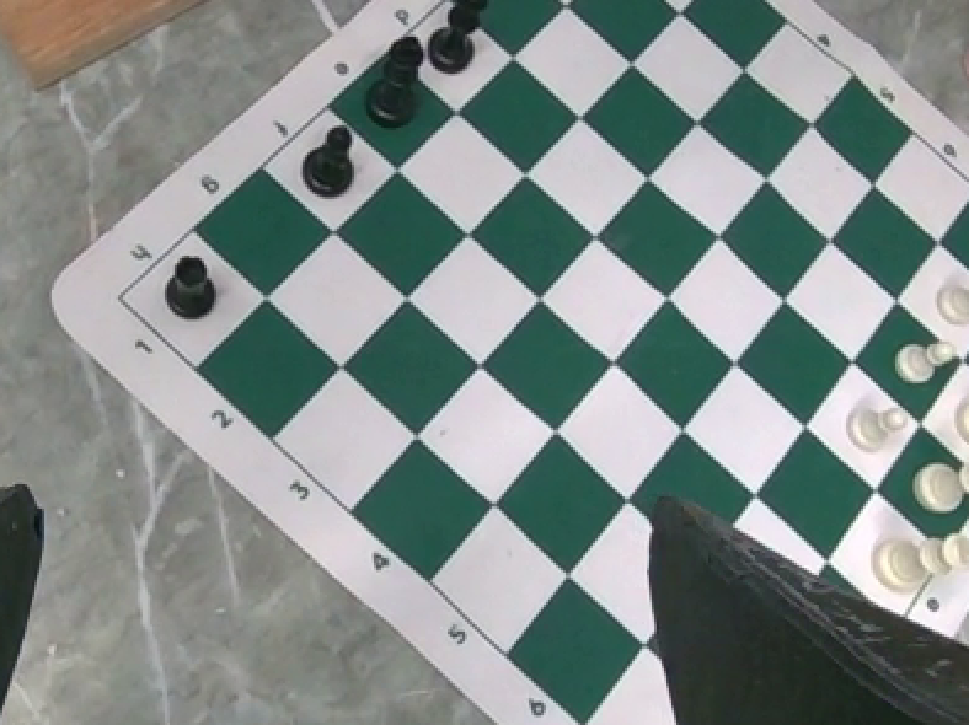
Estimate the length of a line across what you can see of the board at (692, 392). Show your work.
Actual size ≈ 33.2 cm
Edge pixels: (317, 52), (953, 628)
Size in the image = √((953 − 317)² + (628 − 52)²) = 858 px
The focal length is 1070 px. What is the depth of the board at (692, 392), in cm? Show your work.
Distance from the camera = focal length × actual size / size in the image = 1070 × 33.2 / 858 = 41.4 cm
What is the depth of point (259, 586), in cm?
36.2
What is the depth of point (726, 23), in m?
0.459
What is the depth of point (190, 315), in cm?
37.9
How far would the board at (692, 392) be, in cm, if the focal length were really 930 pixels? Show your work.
Distance from the camera = focal length × actual size / size in the image = 930 × 33.2 / 858 = 36.0 cm
